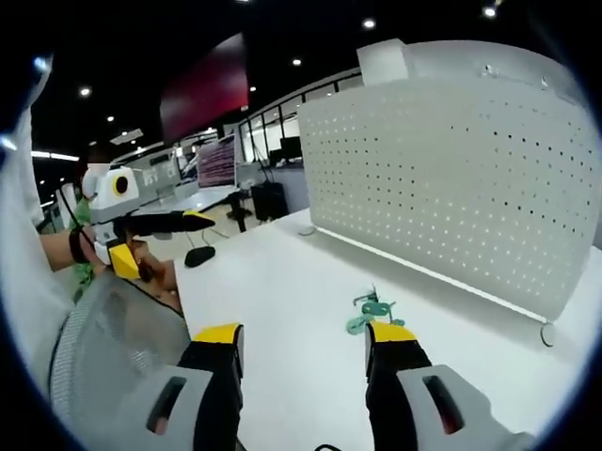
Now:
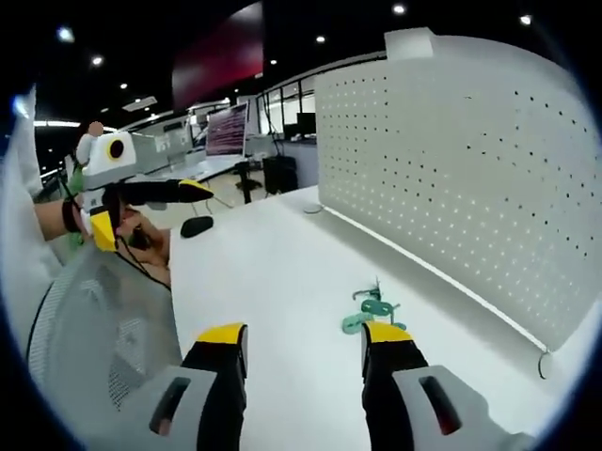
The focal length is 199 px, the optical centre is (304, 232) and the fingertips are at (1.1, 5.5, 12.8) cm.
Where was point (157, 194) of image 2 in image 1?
[162, 226]
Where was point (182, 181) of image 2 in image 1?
[185, 212]
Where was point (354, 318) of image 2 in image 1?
[356, 321]
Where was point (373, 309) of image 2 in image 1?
[373, 310]
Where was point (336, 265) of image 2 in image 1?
[334, 278]
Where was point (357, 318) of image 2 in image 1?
[359, 320]
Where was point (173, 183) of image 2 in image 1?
[176, 214]
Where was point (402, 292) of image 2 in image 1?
[397, 293]
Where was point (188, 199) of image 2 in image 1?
[193, 228]
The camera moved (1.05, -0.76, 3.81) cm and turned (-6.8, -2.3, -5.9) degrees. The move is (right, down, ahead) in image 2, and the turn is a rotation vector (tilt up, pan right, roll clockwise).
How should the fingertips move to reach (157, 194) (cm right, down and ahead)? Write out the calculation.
In image 1: (162, 226)
Lens distortion: too large to triangulate
Estimated depth ≈ 19.0 cm
Right of the camera ≈ -17.8 cm
Down from the camera ≈ -4.6 cm
Offset = (right, down, depth) - fingertips = (-17.8, -4.6, 19.0) - (1.1, 5.5, 12.8) = (-18.9, -10.1, 6.2) cm
Between the fingers? no
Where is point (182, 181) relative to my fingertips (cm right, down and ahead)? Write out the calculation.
In image 1: (185, 212)
Lens distortion: too large to triangulate
Estimated depth ≈ 20.5 cm
Right of the camera ≈ -15.0 cm
Down from the camera ≈ -6.2 cm
Offset = (right, down, depth) - fingertips = (-15.0, -6.2, 20.5) - (1.1, 5.5, 12.8) = (-16.1, -11.7, 7.7) cm
Between the fingers? no
